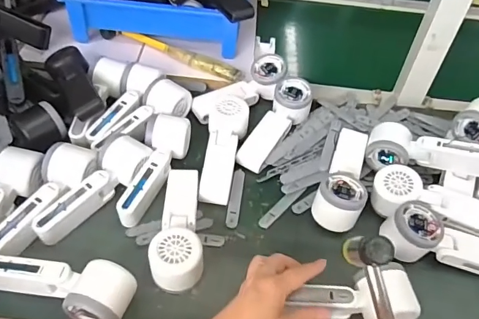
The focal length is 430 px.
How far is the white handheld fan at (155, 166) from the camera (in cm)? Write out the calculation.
Edge pixels: (175, 116), (131, 227)
Physical size ≈ 15.5 cm
Apparent size = √((175 - 131)² + (227 - 116)²) = 119 px
Distance = focal length · physical size / apparent size = 430 · 15.5 / 119 = 56.0 cm
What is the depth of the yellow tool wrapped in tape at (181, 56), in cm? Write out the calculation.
Edge pixels: (120, 31), (241, 78)
Physical size ≈ 22.0 cm
Apparent size = √((241 - 120)² + (78 - 31)²) = 130 px
Distance = focal length · physical size / apparent size = 430 · 22.0 / 130 = 72.8 cm
